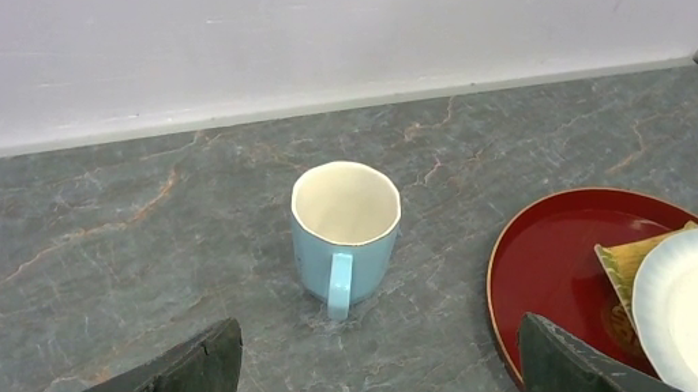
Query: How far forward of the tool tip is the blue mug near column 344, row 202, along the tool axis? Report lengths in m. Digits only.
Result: 0.235
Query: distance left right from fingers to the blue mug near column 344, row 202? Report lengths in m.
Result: 0.033 left
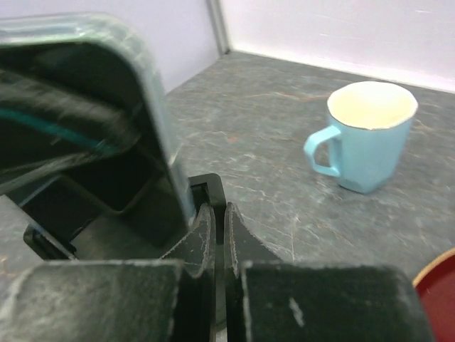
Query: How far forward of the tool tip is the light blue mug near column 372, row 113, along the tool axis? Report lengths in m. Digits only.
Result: 0.168
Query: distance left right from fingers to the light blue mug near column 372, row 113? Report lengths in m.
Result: 0.166 right
